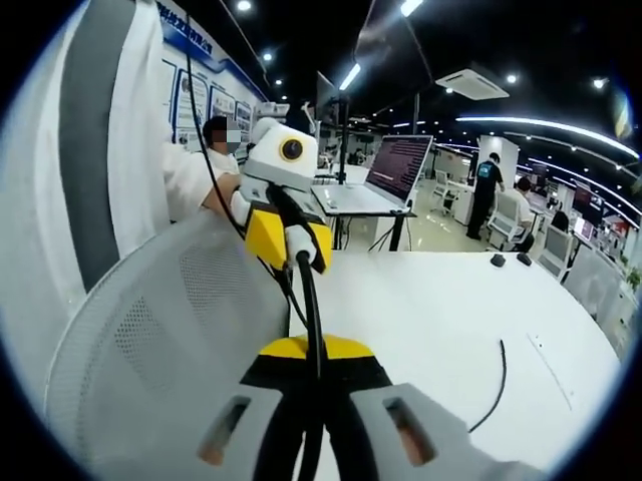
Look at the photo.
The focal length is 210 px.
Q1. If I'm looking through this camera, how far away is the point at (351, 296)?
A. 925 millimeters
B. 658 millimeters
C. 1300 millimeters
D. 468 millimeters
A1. D.

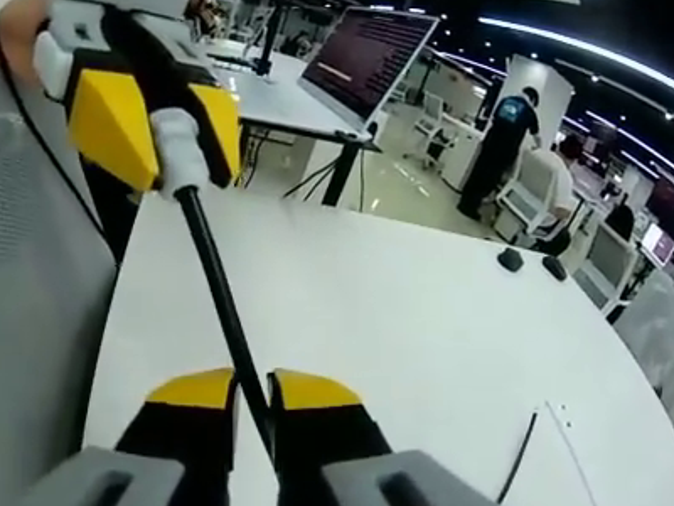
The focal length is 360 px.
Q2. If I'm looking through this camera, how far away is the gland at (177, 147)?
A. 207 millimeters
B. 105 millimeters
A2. B.

